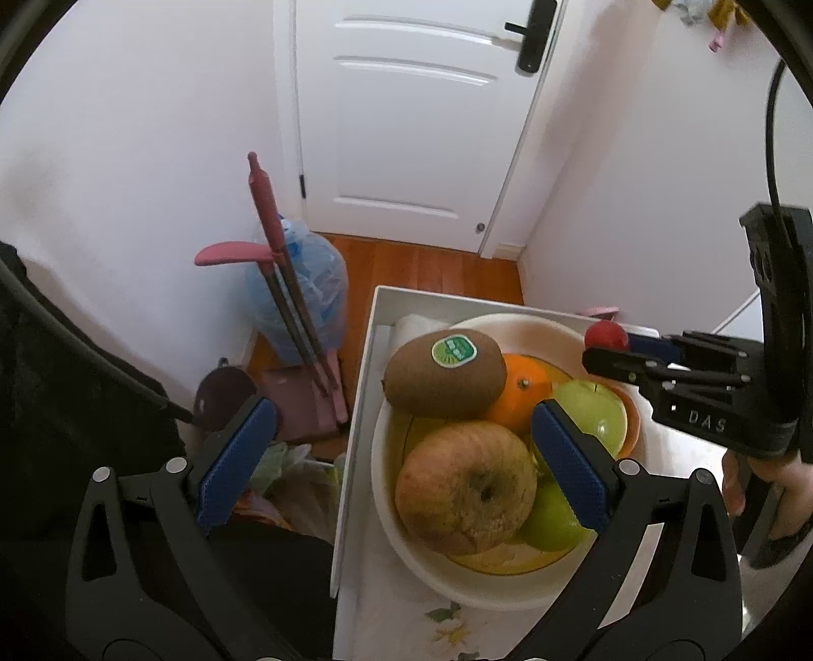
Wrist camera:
Camera-relative depth: does the brown kiwi move closer or farther to get to the white bowl at (518, 333)? Format: JSON
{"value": "farther"}
The red fruit at (605, 333) is the destination. Which way should the brown kiwi be pushed: left or right? Format: JSON
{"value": "right"}
Does the brown kiwi have a width smaller than 4.6 cm? Format: JSON
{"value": false}
